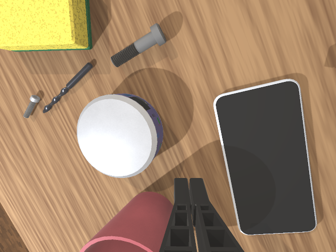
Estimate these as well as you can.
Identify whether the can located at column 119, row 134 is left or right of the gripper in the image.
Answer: left
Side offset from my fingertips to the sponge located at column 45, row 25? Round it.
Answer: 13 centimetres to the left
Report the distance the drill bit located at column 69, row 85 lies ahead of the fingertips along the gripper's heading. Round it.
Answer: approx. 12 centimetres
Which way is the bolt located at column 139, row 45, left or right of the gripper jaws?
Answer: left
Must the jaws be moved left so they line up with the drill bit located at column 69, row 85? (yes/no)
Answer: yes
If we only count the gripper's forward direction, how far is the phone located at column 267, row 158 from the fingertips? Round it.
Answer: approx. 7 centimetres
